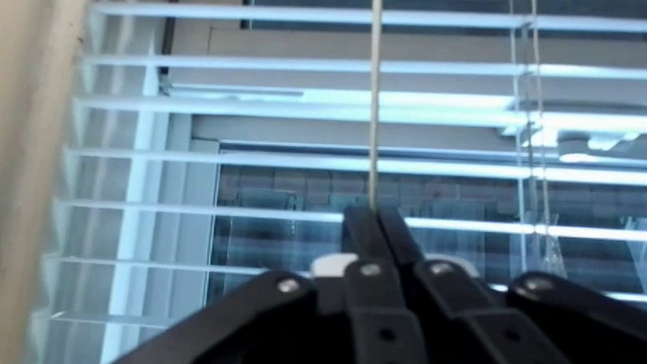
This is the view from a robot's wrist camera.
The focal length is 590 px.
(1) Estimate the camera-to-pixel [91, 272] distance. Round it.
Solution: 24 cm
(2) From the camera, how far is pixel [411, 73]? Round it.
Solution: 29 cm
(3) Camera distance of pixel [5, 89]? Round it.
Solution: 22 cm
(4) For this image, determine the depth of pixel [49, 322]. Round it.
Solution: 22 cm
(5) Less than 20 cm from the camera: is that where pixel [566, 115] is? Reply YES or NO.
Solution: NO
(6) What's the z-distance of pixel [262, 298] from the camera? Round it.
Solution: 11 cm
